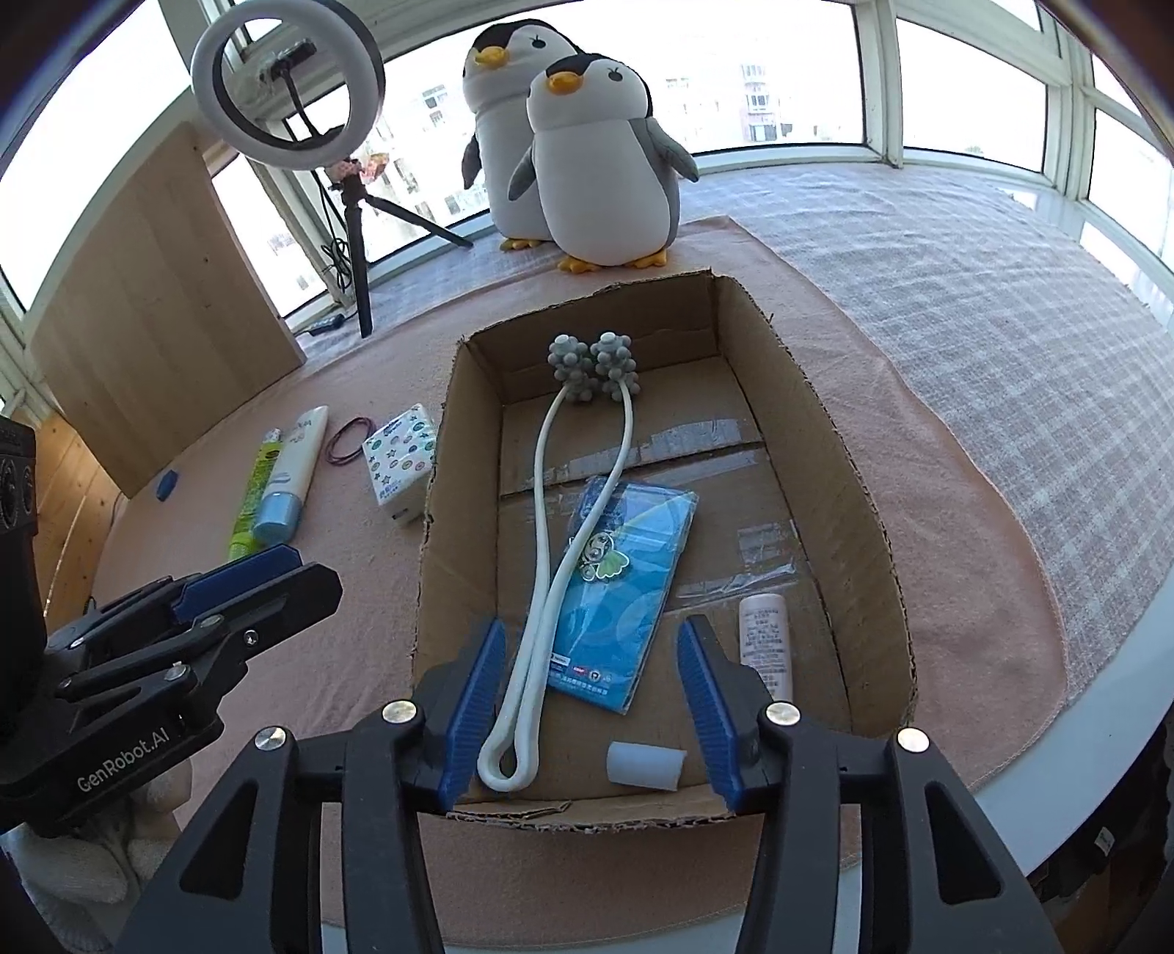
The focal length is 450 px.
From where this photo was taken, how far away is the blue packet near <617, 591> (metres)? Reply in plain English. The z-distance from the camera to the blue packet near <617, 591> is 0.203 metres.
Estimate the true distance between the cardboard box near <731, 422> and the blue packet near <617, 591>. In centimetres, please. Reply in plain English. The distance from the cardboard box near <731, 422> to the blue packet near <617, 591> is 11.9 centimetres.
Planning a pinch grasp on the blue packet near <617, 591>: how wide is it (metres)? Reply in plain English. The blue packet near <617, 591> is roughly 0.045 metres across.
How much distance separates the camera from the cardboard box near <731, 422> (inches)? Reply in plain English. Measured from the camera, the cardboard box near <731, 422> is 9.7 inches away.
